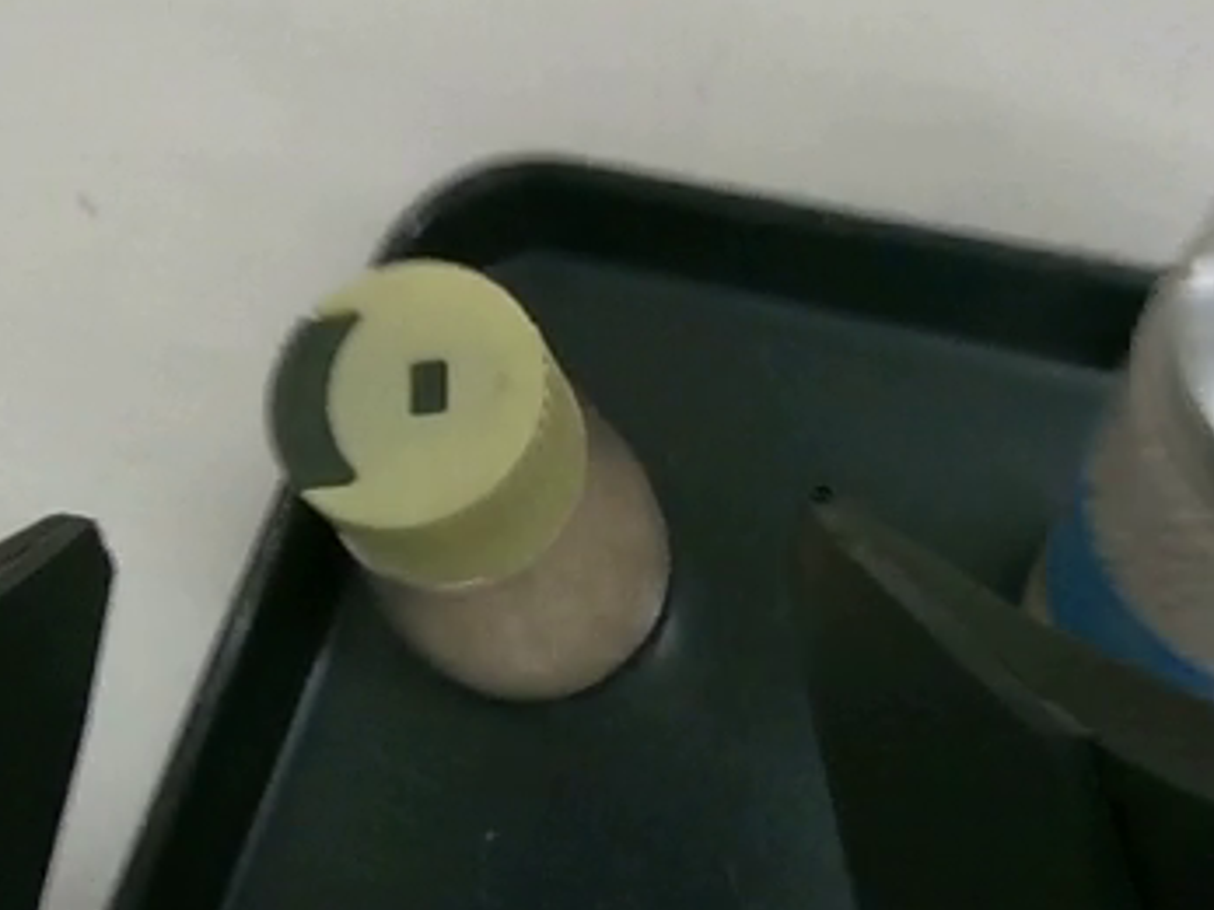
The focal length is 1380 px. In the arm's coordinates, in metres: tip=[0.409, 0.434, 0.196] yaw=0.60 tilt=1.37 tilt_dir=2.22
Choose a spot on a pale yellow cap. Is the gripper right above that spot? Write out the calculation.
Pale yellow cap: at (428, 428)
Where the gripper would land: (656, 807)
Error right in the picture ≈ -0.017 m
Error up in the picture ≈ 0.039 m
Picture right, in the arm's axes = (cos(yaw), sin(yaw)) = (cos(0.60), sin(0.60)) = (0.825, 0.565)
Picture up, in the arm's axes = (-sin(yaw), cos(yaw)) = (-0.565, 0.825)
Move = error right · picture right + error up · picture up = -0.017 · (0.825, 0.565) + 0.039 · (-0.565, 0.825) = (-0.036, 0.023) m
New position = tip + move = (0.409, 0.434) + (-0.036, 0.023) = (0.373, 0.457) m
Distance to move = √((-0.036)² + 0.023²) = 0.043 m
Lined up (within 0.02 m)? 0.043 ≥ 0.02, so no
